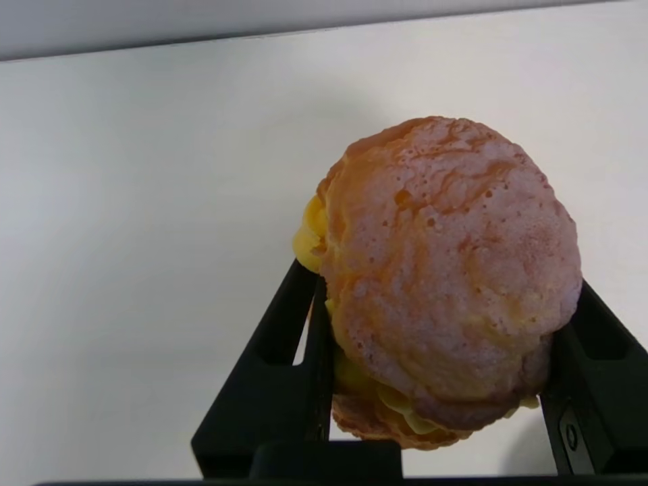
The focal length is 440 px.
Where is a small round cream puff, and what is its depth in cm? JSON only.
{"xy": [443, 270], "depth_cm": 8.7}
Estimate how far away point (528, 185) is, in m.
0.095
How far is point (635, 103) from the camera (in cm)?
19.5
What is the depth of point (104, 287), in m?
0.218
